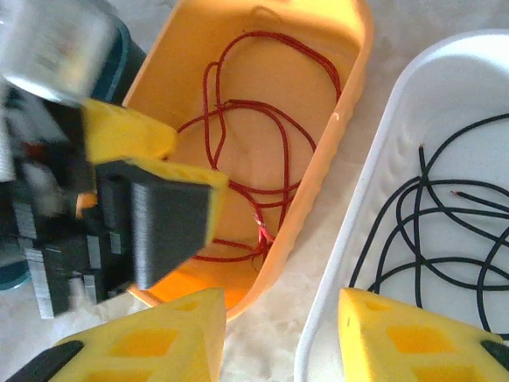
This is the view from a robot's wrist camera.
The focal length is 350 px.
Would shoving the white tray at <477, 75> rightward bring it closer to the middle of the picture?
No
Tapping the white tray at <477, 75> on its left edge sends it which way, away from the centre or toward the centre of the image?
Away from the centre
